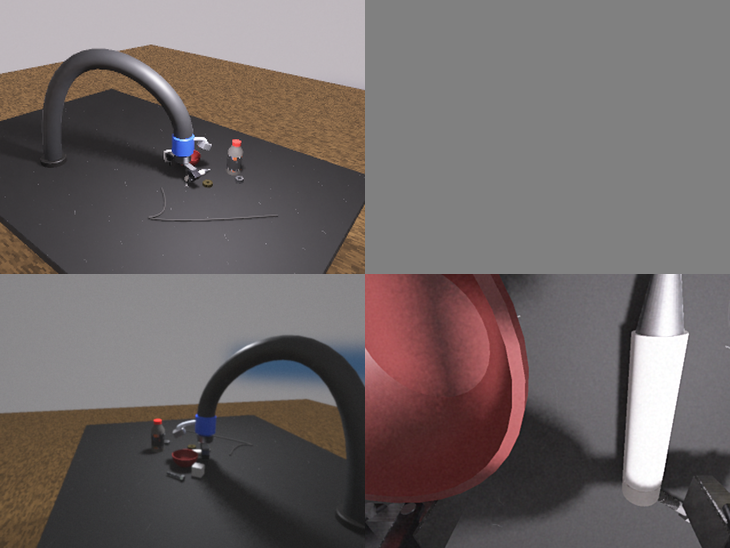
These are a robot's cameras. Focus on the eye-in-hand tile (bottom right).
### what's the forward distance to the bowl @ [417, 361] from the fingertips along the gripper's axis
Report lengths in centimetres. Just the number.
1.2

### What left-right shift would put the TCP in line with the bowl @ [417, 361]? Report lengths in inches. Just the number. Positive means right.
-2.4

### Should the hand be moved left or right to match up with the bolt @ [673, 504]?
right

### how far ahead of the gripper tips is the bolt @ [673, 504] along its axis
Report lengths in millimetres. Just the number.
6

